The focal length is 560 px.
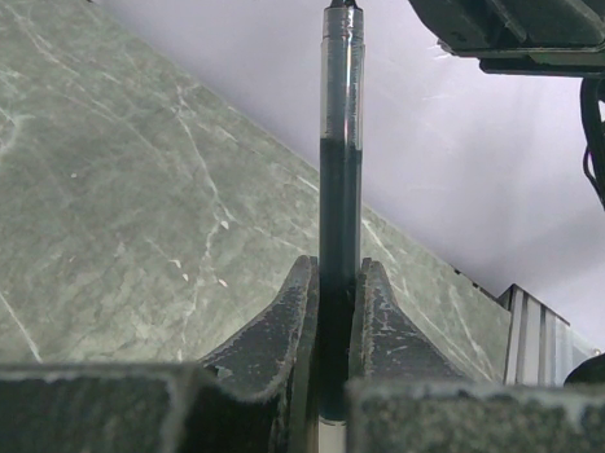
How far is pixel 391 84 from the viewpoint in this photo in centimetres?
67.9

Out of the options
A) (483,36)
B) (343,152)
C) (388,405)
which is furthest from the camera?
(483,36)

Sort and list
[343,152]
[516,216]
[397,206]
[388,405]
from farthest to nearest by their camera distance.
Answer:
[397,206]
[516,216]
[343,152]
[388,405]

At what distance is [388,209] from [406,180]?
0.05 meters

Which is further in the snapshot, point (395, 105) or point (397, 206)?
point (397, 206)

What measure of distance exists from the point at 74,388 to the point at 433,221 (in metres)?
0.72

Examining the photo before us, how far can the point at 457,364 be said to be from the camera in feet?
1.80

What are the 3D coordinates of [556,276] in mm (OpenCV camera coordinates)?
(329, 65, 693)

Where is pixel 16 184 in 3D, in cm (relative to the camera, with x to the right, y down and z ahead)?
(-21.8, -3.3, 45.6)

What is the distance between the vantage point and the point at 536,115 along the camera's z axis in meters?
0.62

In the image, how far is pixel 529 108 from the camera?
0.62m

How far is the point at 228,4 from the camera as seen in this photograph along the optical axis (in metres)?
0.72

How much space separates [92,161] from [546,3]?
1.491ft

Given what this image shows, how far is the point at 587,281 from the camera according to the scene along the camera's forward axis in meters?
0.68

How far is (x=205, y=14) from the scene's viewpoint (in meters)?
0.74

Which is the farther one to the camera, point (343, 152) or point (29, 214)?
point (29, 214)

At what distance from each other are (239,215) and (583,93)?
39.0cm

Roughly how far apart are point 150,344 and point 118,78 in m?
0.35

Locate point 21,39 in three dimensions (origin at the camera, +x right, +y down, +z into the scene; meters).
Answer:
(-0.284, -0.192, 0.598)

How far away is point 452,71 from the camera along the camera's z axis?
642mm

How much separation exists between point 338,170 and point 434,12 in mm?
72

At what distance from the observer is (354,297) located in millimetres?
119

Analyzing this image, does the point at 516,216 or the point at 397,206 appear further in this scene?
the point at 397,206
